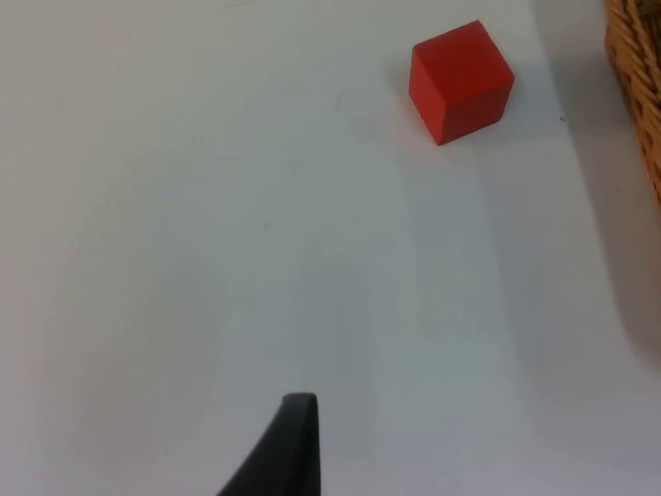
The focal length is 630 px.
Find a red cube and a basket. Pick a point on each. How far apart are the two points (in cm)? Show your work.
Red cube: at (462, 80), depth ≈ 39.2 cm
Basket: at (634, 20), depth ≈ 37.7 cm
Difference across the image ≈ 10.3 cm
Depth difference = 39.2 - 37.7 = 1.5 cm
Total distance = sqrt(difference across the image^2 + depth difference^2) = sqrt(10.3^2 + 1.5^2) = 10.4 cm
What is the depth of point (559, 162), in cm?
42.0
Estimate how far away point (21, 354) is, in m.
0.39
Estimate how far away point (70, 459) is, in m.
0.37
